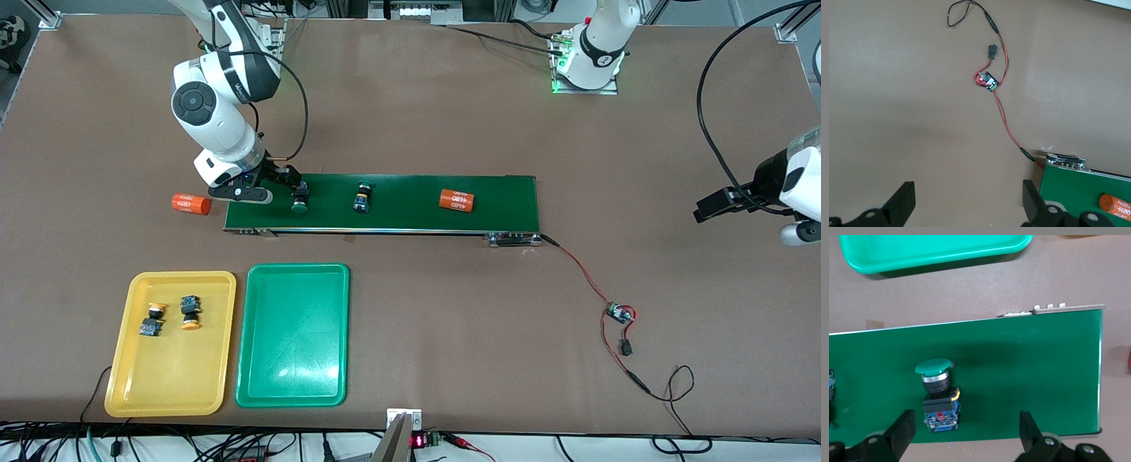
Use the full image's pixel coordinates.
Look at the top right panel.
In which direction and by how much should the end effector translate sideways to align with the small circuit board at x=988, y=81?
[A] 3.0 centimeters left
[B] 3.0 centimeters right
B
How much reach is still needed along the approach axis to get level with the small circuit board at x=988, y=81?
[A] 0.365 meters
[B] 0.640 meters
A
